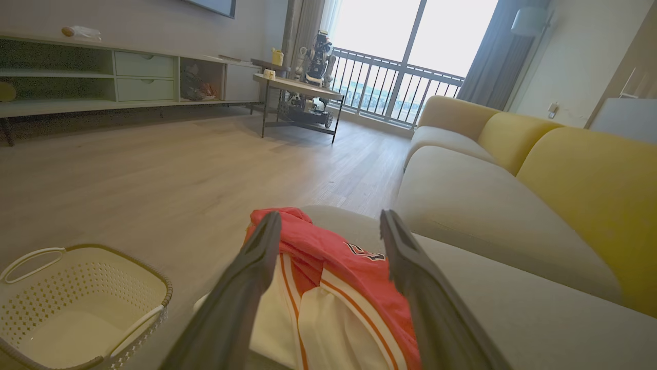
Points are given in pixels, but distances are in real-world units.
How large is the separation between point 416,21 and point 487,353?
3.826 metres

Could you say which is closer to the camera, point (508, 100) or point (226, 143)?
point (226, 143)

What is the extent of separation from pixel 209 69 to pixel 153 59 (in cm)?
61.1

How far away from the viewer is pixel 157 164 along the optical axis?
1.295 m

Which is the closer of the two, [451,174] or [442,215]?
[442,215]

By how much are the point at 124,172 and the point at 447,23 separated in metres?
3.597

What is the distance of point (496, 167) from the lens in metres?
1.331

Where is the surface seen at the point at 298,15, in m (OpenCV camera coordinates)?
(-0.366, -2.100, 3.237)

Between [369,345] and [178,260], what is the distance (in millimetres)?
755

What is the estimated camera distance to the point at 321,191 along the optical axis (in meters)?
1.430

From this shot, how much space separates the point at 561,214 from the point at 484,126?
1612mm

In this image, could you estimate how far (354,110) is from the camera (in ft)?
12.280

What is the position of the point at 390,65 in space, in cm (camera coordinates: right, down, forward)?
(85.6, -151.4, 338.4)

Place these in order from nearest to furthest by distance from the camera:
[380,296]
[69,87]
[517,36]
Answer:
[380,296] → [69,87] → [517,36]

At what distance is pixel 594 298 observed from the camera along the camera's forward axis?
1.311ft

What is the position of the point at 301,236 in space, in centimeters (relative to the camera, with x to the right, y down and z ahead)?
(-3.2, 7.3, 30.6)

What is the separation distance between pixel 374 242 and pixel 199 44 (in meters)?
2.601

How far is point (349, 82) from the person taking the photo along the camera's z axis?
3654 millimetres

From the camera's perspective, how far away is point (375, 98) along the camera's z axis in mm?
3589

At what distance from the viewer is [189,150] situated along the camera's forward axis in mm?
1543

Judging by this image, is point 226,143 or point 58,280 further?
point 226,143

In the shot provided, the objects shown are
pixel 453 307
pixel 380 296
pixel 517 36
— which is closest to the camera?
pixel 453 307

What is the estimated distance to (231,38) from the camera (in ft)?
8.449
